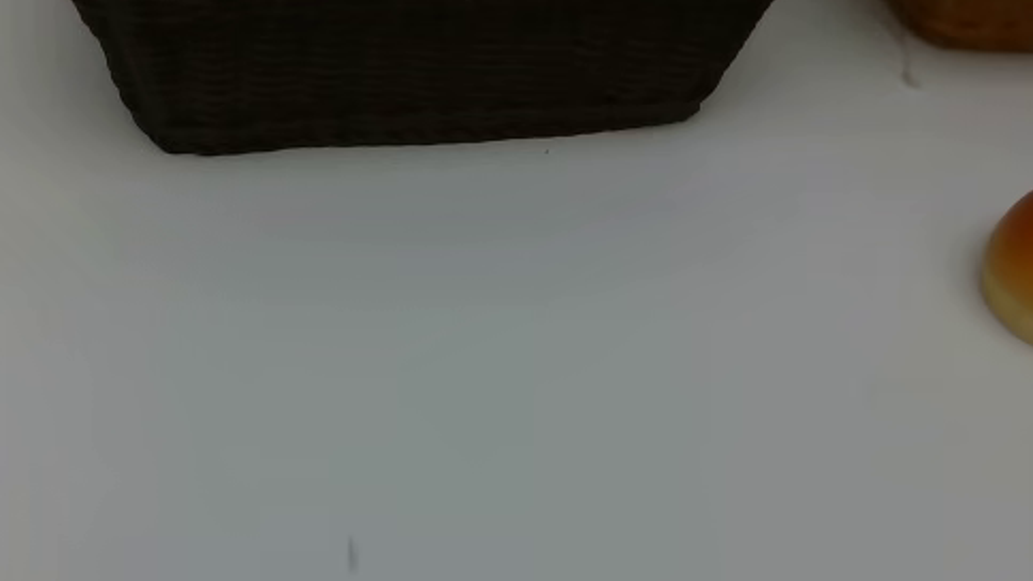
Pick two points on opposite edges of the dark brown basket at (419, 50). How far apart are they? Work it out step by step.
Physical size ≈ 25.7 cm
Edges: (88, 27), (754, 27)
Size in pixels = 754 − 88 = 666 px
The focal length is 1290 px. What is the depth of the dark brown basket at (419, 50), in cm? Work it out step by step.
Depth = focal length × physical size ÷ size in pixels = 1290 × 25.7 ÷ 666 = 49.8 cm
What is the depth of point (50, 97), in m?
0.56
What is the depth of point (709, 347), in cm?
48.5
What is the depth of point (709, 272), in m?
0.51
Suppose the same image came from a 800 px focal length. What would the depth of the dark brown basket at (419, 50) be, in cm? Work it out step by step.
Depth = focal length × physical size ÷ size in pixels = 800 × 25.7 ÷ 666 = 30.9 cm
